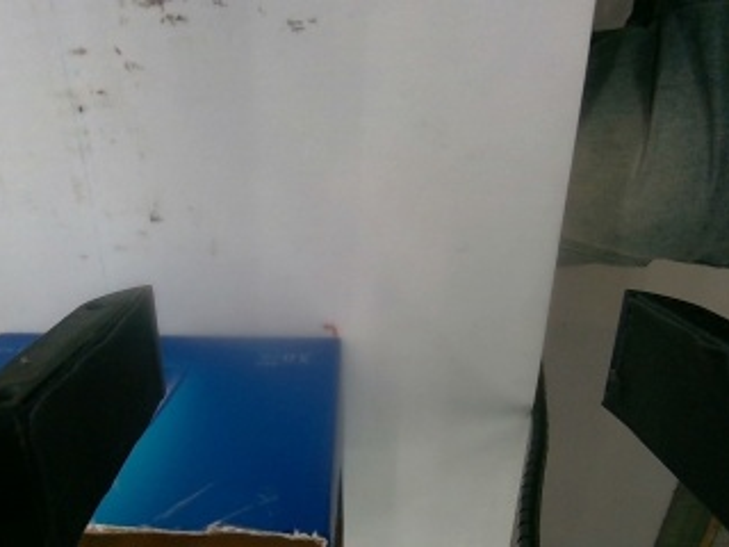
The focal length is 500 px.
When you look at this picture and think about how far things are from the camera, which would you say is nearer, the surface at column 705, row 178 or the surface at column 506, row 85? The surface at column 506, row 85
Say the depth of the surface at column 504, row 215. Around 314 mm
Distance of the surface at column 490, row 491 from the lens? Around 393 mm
How far is the surface at column 705, row 178 to the surface at column 35, row 222? Around 490 mm
Need depth of the surface at column 659, row 507 from the camera. Around 1274 mm
i need the depth for the surface at column 488, row 315 Around 338 mm
